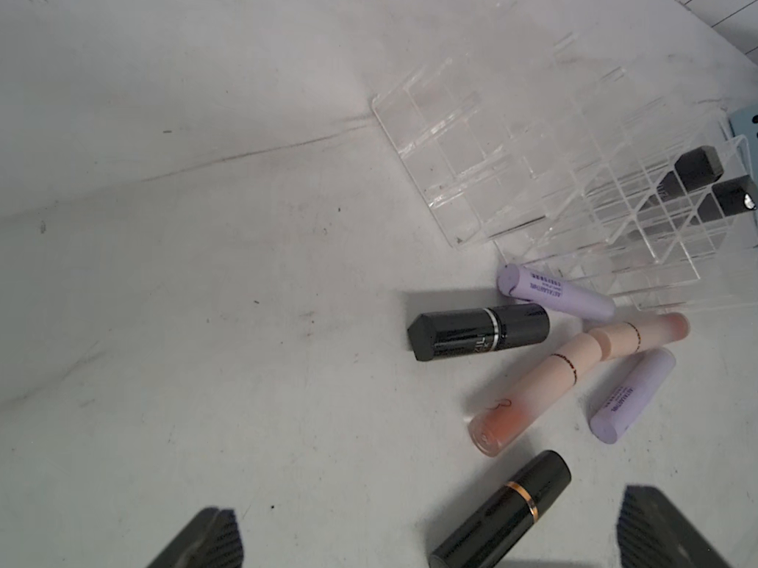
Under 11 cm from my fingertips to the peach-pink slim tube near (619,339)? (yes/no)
No
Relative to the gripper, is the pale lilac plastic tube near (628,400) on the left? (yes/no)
No
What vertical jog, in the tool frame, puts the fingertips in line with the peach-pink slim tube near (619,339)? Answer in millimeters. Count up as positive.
-94
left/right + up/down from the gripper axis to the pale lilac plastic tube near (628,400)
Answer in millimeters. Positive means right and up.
134, -122
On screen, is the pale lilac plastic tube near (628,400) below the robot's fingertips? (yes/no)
No
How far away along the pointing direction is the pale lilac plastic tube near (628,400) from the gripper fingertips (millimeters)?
160
